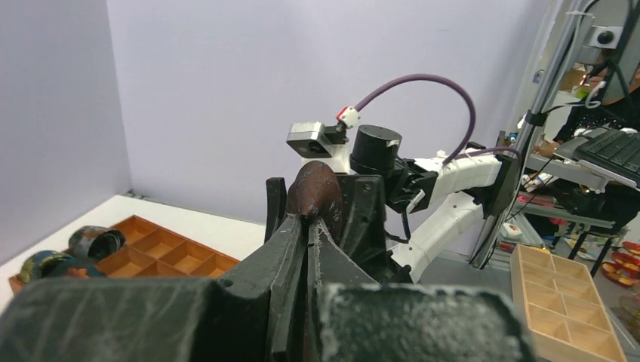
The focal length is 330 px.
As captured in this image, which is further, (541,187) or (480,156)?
(541,187)

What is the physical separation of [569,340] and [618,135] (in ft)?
1.359

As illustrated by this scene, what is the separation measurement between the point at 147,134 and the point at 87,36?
0.896ft

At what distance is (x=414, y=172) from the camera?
0.473m

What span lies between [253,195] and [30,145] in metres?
0.508

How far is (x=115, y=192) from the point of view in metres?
0.962

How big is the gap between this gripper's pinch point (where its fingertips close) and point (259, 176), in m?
0.780

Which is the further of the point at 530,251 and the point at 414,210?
the point at 530,251

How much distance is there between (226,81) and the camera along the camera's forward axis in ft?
2.688

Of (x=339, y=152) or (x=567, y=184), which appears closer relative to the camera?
(x=339, y=152)

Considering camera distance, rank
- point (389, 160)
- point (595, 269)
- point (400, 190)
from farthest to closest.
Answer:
1. point (595, 269)
2. point (400, 190)
3. point (389, 160)

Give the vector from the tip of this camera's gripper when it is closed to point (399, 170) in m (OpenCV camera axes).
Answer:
(0.111, -0.036, 0.276)

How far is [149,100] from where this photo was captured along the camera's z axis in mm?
885

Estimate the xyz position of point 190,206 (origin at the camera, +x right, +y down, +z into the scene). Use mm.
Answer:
(-393, 65, 1004)

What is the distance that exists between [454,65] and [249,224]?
2.133 ft

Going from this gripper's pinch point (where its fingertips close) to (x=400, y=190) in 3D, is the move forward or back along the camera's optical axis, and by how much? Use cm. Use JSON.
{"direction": "forward", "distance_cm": 28.8}

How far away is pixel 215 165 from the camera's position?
0.927m

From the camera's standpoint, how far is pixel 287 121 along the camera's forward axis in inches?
32.73

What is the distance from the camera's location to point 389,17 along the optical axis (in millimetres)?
700

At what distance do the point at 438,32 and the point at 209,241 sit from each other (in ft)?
2.374

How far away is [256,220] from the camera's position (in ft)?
3.198

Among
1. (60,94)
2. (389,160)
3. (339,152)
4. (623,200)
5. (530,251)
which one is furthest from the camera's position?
(623,200)

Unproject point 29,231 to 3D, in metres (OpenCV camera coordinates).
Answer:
(-0.643, 0.102, 0.718)

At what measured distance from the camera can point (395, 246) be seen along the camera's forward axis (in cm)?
59.3

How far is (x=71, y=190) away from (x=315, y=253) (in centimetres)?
93.9

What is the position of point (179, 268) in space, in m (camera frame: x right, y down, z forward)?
(-0.306, 0.183, 0.717)

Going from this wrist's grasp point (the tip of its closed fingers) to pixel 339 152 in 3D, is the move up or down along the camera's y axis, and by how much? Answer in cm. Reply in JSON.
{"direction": "up", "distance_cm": 5.3}
